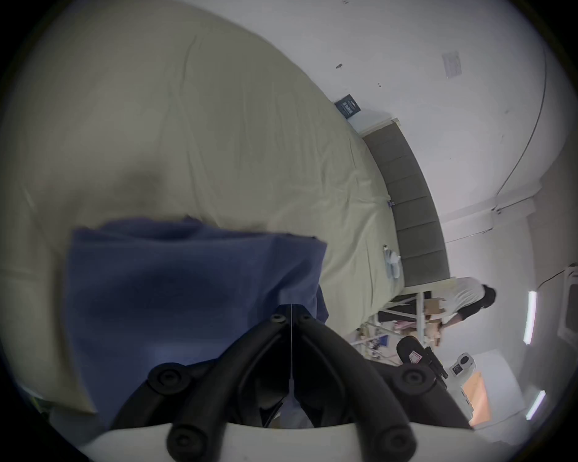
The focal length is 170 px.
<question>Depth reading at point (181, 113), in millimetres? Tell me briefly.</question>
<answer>The z-distance from the camera to point (181, 113) is 158 millimetres.</answer>
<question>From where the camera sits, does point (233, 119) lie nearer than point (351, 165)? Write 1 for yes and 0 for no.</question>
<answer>1</answer>
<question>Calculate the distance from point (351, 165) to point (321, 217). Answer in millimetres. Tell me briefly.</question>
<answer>distance from point (351, 165) to point (321, 217) is roughly 385 millimetres</answer>
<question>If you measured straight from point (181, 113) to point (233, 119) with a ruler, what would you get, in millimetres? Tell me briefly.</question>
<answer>distance from point (181, 113) to point (233, 119) is roughly 83 millimetres</answer>
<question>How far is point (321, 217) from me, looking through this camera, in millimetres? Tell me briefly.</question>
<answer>Looking through the camera, point (321, 217) is about 338 millimetres away.</answer>
